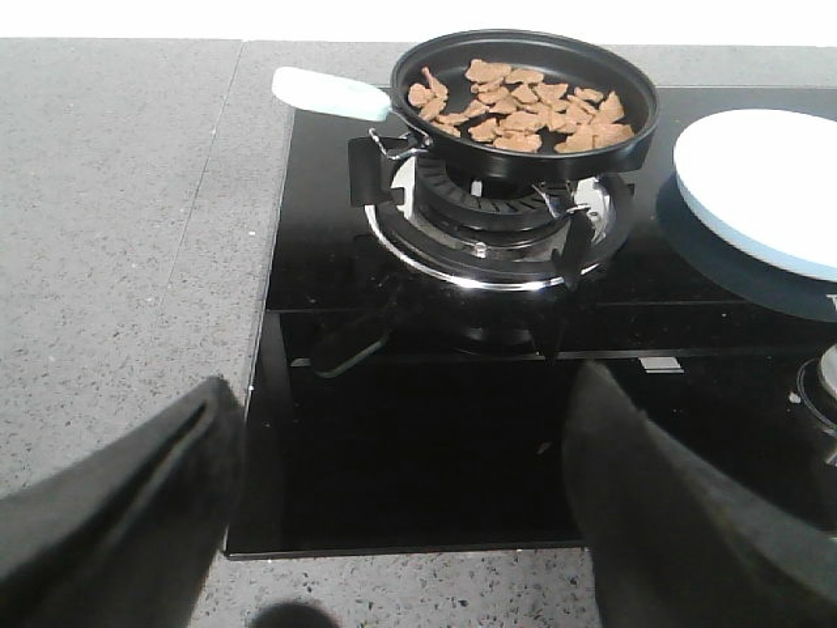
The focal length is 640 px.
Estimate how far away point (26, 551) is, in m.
0.063
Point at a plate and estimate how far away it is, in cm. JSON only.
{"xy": [765, 182], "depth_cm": 48.1}
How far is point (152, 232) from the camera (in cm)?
42.4
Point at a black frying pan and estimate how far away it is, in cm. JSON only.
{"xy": [523, 97], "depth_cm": 41.3}
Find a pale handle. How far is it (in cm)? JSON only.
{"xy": [335, 96], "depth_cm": 32.8}
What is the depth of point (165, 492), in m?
0.083
